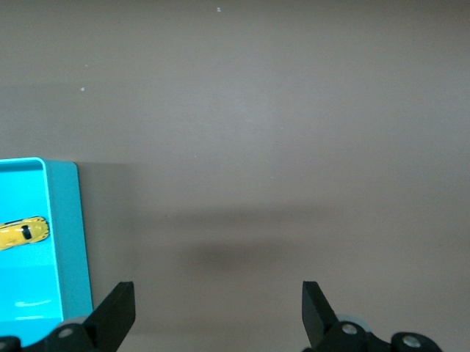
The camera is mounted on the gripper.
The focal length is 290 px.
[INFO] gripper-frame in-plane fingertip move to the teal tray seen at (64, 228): left: 27 centimetres, then down: 4 centimetres
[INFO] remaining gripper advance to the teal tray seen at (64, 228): 30 centimetres
